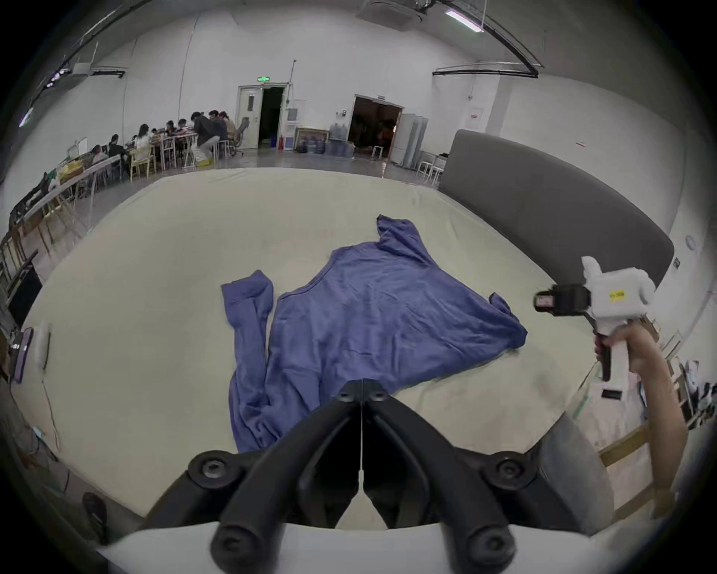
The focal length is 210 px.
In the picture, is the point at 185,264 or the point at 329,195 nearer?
the point at 185,264

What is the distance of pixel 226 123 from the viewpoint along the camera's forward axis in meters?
3.19

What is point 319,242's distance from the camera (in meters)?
0.51

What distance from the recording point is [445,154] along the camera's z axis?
4.92 meters

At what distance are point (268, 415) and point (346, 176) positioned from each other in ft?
4.04

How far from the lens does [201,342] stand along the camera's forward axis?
0.25 m

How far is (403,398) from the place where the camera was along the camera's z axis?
0.836 feet

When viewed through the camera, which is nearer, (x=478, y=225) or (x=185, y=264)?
(x=185, y=264)

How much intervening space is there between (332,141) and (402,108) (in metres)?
2.83

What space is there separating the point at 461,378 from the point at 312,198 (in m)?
0.73

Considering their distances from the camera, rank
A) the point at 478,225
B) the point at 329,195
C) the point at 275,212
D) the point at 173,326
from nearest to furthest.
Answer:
the point at 173,326
the point at 275,212
the point at 329,195
the point at 478,225

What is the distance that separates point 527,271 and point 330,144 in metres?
6.14

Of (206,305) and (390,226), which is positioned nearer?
(206,305)

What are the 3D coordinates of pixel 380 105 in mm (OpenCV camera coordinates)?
(715, -5946, 5285)

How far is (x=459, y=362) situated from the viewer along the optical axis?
302 millimetres

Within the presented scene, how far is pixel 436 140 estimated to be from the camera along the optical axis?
245.76 inches

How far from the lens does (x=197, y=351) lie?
0.24 metres

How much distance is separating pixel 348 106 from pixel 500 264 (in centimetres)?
696.5

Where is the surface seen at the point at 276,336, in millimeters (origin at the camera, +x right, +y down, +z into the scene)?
(-120, 71, 289)

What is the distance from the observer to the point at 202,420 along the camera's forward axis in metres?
0.17

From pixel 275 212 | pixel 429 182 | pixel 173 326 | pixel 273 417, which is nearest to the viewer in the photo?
pixel 273 417

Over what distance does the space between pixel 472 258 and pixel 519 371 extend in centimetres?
41.4

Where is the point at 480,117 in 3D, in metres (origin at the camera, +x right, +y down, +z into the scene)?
(4.199, -5.866, 4.994)
